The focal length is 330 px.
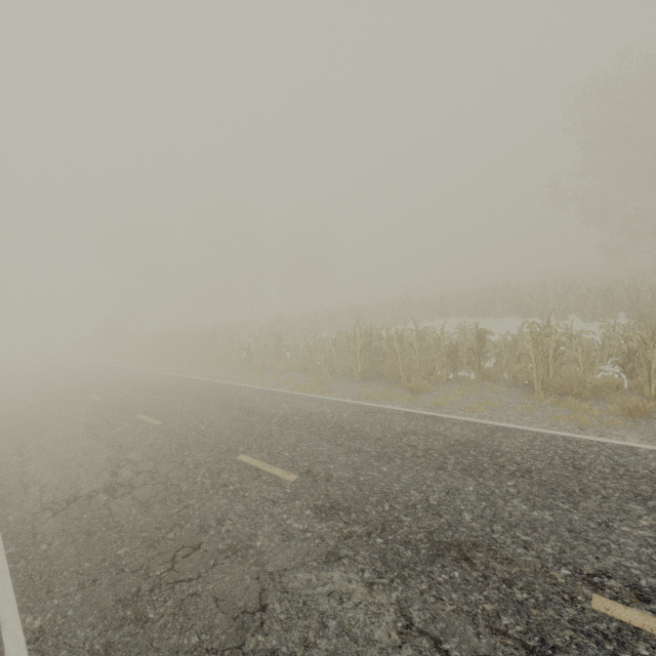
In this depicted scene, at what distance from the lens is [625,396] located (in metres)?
7.59

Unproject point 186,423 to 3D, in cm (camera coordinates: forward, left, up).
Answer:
(936, 405, -273)

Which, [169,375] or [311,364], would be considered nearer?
[311,364]

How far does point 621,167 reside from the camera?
82.8ft

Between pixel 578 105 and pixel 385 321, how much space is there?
993 inches

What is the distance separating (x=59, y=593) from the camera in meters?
4.24

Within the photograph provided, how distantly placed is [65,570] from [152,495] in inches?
60.1

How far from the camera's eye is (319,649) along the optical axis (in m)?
3.06

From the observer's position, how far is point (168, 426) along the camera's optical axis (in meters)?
9.31

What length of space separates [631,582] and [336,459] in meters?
4.13

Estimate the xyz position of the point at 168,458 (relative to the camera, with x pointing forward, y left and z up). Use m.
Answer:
(7.37, 3.58, -2.94)

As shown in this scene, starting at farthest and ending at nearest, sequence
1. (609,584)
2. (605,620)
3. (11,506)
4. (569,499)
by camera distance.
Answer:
1. (11,506)
2. (569,499)
3. (609,584)
4. (605,620)

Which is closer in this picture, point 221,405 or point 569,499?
point 569,499

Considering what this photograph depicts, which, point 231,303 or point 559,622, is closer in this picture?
point 559,622

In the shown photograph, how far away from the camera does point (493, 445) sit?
19.7 feet

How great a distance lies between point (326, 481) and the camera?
18.4 feet

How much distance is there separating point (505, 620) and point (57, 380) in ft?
81.5

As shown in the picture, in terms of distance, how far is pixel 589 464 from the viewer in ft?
16.7

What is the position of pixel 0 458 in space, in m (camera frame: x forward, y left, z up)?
(9.18, 9.17, -3.66)

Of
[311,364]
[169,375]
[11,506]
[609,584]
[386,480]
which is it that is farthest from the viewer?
[169,375]

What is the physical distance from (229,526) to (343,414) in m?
4.11
